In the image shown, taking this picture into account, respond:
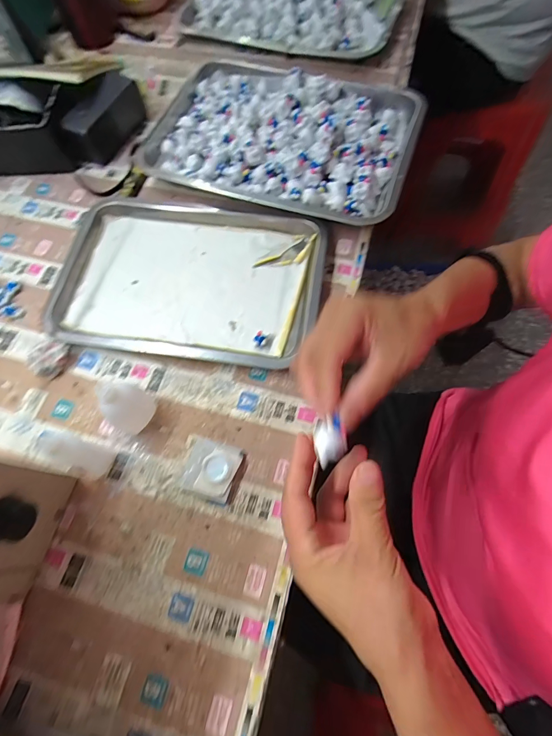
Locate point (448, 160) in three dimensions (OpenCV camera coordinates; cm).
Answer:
(51.3, -61.9, 108.1)

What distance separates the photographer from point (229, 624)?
0.999 feet

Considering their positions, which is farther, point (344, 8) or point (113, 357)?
point (344, 8)

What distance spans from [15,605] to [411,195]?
1361mm

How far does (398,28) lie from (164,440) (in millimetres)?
700

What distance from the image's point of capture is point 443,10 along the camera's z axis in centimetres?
72.0

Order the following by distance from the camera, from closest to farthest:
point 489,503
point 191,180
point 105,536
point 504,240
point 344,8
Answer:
point 489,503, point 105,536, point 191,180, point 344,8, point 504,240

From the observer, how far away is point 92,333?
0.422 m

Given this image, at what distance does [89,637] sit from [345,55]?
762 mm

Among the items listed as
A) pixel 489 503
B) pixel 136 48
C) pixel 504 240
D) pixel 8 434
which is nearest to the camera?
pixel 489 503

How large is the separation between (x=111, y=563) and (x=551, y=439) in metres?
0.368

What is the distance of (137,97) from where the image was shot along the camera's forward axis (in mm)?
532

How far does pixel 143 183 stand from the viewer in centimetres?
50.1

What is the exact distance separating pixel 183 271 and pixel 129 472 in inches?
9.63

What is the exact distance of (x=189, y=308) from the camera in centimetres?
43.1

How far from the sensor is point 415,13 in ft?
1.988

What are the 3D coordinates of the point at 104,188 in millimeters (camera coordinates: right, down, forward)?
(-239, -250, 505)

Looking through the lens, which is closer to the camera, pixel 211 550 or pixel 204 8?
pixel 211 550

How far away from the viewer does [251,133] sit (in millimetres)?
473

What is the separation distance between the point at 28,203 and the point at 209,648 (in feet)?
1.927

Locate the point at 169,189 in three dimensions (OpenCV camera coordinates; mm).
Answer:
(-145, -244, 495)

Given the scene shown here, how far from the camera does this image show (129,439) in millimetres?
372

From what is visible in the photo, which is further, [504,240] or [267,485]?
[504,240]
